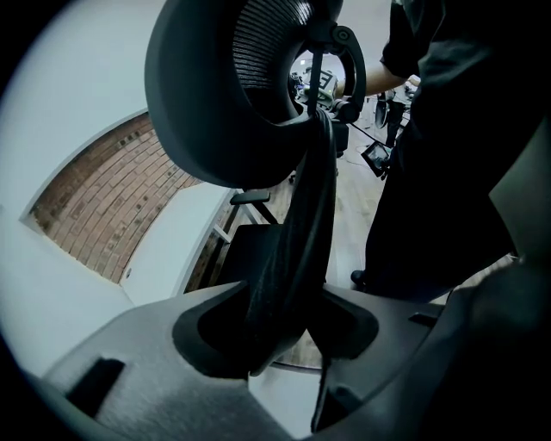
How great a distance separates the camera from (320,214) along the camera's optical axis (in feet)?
0.28

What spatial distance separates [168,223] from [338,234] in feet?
4.21

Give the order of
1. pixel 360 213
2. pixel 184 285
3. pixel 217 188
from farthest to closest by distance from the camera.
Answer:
pixel 360 213 > pixel 217 188 > pixel 184 285

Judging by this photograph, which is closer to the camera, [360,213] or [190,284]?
[190,284]

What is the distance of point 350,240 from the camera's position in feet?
3.36

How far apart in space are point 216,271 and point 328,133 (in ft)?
4.91

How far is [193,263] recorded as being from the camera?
1.499 feet

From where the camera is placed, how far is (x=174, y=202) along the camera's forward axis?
79.4 centimetres

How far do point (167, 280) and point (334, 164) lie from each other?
61.0cm

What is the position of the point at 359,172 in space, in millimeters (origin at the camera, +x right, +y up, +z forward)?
(1114, 612, 1546)

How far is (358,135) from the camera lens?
2.33 meters

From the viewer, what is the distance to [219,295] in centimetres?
7.5

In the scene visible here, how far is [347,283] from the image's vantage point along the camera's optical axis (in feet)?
2.71

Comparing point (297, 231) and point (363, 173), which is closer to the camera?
point (297, 231)

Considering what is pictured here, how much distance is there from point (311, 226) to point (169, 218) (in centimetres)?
90.9

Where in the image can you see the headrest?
(219, 95)

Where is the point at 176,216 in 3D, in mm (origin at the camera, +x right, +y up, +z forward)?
(-596, 6, 656)

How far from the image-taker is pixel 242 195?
2.543 feet
